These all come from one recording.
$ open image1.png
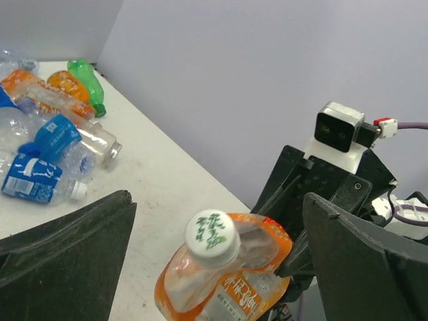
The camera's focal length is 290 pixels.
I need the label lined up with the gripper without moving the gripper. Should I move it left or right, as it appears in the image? right
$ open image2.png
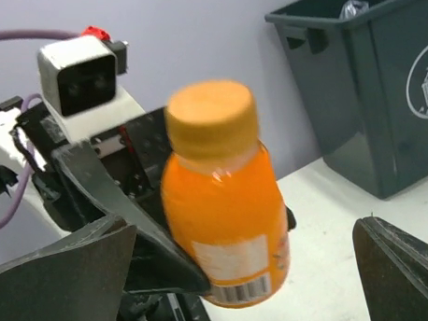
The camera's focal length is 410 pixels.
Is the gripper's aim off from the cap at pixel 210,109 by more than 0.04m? No
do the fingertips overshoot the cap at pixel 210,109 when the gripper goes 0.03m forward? No
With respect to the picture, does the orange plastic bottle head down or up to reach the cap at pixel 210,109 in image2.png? up
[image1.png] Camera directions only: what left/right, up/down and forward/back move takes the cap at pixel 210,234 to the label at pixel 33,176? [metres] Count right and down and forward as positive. [-0.289, -0.019, 0.283]
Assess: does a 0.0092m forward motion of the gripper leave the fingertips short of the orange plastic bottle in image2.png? Yes
